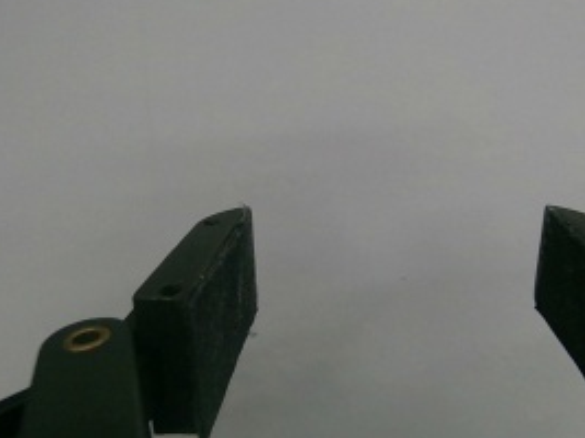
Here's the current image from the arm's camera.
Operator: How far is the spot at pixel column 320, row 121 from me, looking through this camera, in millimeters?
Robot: Looks like 187 millimeters.
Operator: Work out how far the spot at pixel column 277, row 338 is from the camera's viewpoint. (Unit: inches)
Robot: Roughly 5.4 inches.
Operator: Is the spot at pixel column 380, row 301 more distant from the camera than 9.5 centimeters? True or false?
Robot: True.
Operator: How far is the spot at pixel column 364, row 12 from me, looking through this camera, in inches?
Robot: 9.1 inches, roughly.
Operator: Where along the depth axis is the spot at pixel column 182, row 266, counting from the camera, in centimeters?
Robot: It's 7.7 centimeters away.
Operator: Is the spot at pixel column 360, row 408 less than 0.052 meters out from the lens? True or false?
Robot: False.
